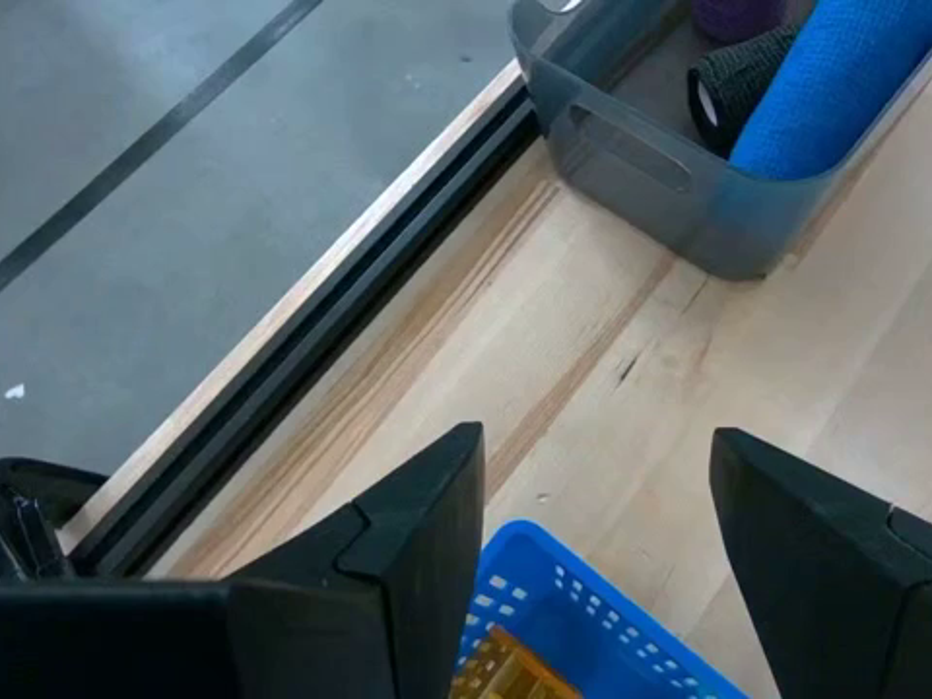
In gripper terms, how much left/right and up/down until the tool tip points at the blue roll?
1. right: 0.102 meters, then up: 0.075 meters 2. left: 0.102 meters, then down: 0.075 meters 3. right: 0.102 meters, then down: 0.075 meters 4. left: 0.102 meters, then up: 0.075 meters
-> 1
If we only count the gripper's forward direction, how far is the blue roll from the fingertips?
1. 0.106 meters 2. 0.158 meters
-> 2
